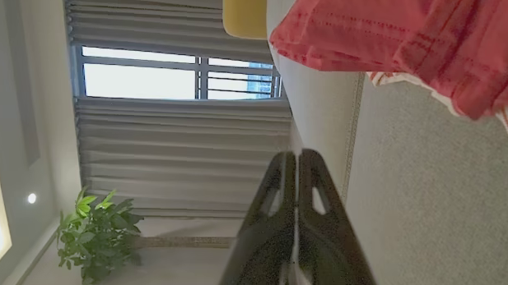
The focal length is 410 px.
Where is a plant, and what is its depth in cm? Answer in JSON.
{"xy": [96, 228], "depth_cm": 325.0}
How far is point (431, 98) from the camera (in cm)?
24.3
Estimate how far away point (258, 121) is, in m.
3.994
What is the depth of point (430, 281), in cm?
23.1
